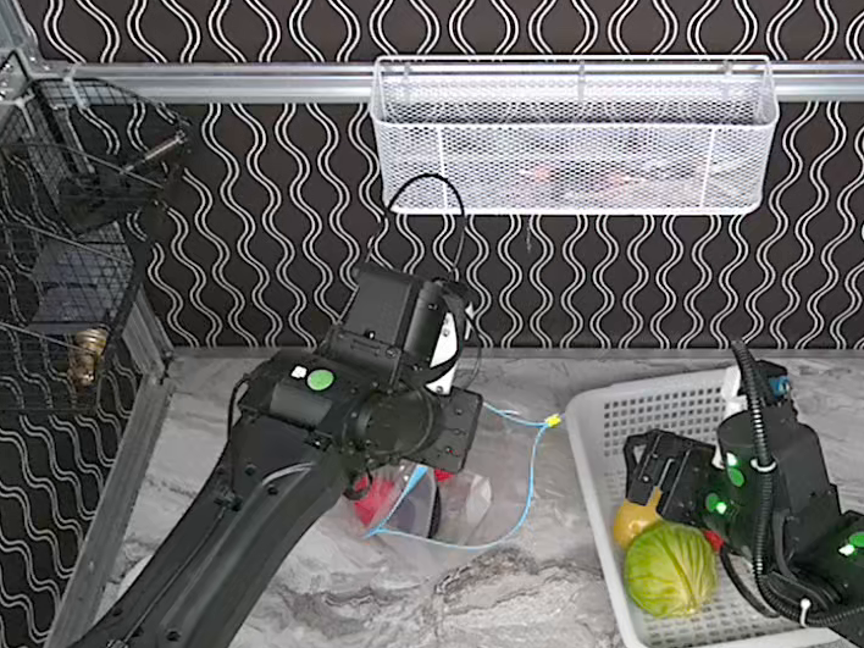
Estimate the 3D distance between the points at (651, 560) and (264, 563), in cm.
49.9
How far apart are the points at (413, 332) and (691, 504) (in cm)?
27.9
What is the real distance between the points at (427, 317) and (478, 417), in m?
0.125
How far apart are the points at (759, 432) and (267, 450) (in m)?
0.310
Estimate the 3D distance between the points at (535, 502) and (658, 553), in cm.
20.1
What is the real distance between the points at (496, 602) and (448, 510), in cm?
13.5
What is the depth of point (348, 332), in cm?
60.4
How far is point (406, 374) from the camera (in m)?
0.629
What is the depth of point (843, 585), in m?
0.588
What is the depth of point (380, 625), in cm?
97.9
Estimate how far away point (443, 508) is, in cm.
106.2
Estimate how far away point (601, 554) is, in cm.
91.4
